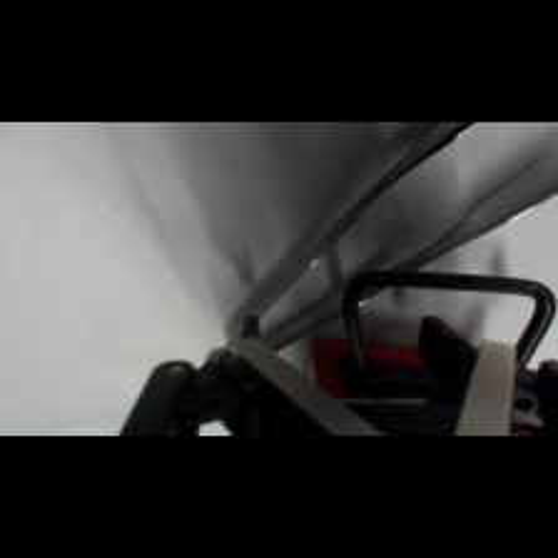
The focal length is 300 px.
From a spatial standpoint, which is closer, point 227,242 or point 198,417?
point 198,417

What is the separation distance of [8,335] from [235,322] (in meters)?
0.163

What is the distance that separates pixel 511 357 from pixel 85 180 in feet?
0.705

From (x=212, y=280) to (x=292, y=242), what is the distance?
5.6 cm

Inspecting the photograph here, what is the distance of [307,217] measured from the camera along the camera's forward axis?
6.77 inches

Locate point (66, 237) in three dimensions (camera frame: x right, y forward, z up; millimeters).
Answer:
(-130, 183, 27)

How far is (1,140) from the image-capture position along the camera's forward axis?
0.162 meters

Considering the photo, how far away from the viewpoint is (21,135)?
0.528 ft

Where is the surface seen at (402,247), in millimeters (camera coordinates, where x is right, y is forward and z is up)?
(72, 176, 21)

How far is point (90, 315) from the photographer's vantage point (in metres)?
0.204

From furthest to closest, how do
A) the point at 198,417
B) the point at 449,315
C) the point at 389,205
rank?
the point at 449,315 > the point at 389,205 > the point at 198,417

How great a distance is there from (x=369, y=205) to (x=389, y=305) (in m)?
0.065

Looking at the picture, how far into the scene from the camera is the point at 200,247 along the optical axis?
0.597 feet

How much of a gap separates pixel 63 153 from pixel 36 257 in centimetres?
7.0

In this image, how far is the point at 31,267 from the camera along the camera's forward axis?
19.2cm

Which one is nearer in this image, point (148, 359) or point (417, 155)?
point (417, 155)

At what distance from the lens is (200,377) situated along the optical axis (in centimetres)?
10.6

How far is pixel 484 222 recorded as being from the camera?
0.154m

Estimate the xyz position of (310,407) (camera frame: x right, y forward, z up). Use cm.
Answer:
(0.8, 7.9, -3.3)

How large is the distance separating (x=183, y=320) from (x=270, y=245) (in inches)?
3.13

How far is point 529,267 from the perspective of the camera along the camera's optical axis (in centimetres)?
17.7

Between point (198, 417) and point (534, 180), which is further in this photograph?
point (534, 180)

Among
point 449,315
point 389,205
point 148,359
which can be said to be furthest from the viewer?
point 148,359
